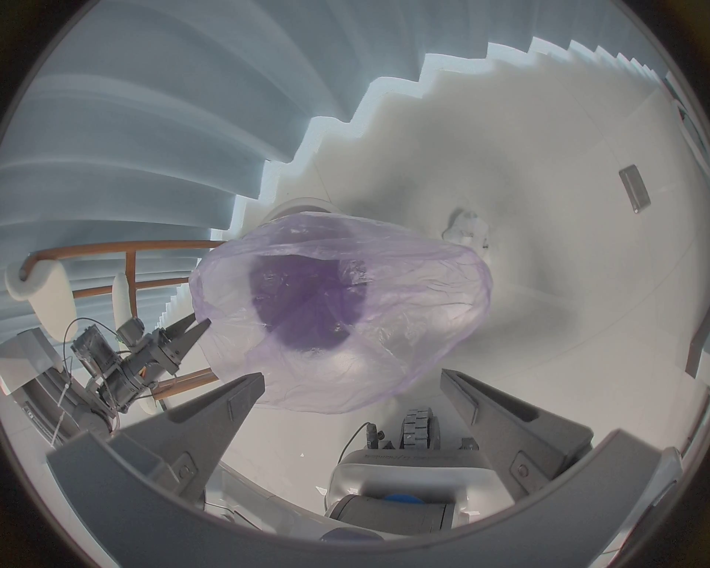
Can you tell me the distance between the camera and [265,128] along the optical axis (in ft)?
1.151

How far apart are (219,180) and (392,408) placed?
78.6cm

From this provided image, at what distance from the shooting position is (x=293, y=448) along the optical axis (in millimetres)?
654

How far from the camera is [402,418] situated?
451mm

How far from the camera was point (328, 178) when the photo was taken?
48.3 centimetres

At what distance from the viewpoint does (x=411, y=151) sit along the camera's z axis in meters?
0.389

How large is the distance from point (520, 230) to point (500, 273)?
0.339 feet

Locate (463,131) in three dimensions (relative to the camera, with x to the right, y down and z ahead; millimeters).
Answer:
(255, -358, 331)

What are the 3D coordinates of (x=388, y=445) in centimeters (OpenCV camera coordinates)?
(9.1, 41.7, 40.4)

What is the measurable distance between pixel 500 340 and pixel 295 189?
67.4 centimetres

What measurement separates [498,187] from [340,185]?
0.383 metres

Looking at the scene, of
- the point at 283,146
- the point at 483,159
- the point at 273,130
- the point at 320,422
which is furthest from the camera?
the point at 320,422

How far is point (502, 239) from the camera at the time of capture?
0.332 meters

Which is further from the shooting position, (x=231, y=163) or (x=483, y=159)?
(x=231, y=163)

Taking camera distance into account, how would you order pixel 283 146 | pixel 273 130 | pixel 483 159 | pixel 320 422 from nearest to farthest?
pixel 483 159 → pixel 273 130 → pixel 283 146 → pixel 320 422

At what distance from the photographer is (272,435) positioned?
2.312ft

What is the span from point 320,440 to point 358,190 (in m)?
0.838

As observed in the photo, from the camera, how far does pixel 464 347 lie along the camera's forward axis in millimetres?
384

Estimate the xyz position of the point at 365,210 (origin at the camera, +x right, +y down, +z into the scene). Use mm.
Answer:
(29, -182, 451)

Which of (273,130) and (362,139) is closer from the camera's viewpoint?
(273,130)

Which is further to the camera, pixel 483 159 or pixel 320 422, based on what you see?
pixel 320 422

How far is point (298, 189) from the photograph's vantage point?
52.6cm

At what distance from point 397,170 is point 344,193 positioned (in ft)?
0.480
